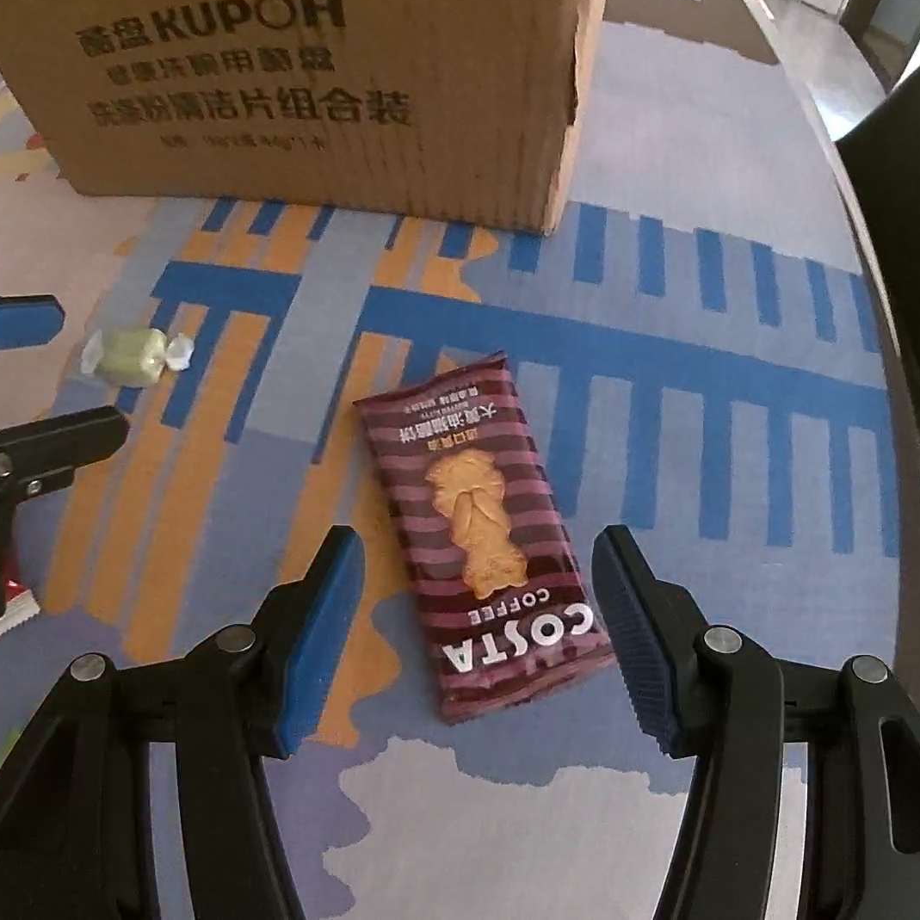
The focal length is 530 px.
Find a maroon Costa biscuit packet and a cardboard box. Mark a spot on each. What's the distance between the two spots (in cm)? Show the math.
Maroon Costa biscuit packet: pixel (506, 614), depth ≈ 12.1 cm
Cardboard box: pixel (291, 1), depth ≈ 10.1 cm
Difference in the image plane ≈ 16.3 cm
Depth difference = 12.1 - 10.1 = 2.0 cm
Straight-line distance = √(difference in the image plane² + depth difference²) = √(16.3² + 2.0²) = 16.4 cm
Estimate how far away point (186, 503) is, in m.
0.139
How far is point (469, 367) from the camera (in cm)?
14.9
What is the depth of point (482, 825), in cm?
10.4
